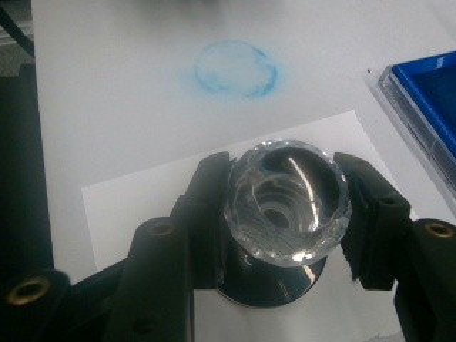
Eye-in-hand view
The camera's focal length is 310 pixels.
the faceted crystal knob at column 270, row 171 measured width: 3.5cm
